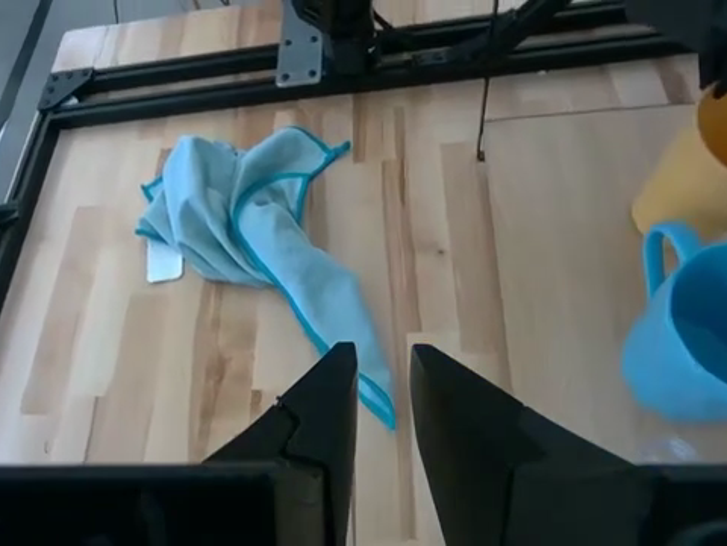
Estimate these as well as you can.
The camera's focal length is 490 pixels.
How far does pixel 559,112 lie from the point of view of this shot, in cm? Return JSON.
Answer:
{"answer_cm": 49.3}
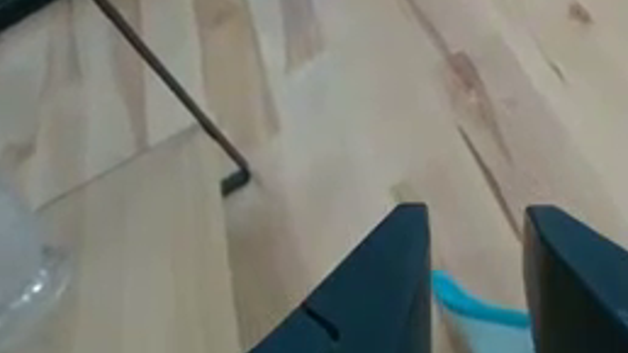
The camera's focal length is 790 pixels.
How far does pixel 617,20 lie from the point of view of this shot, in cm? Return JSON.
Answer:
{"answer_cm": 38.2}
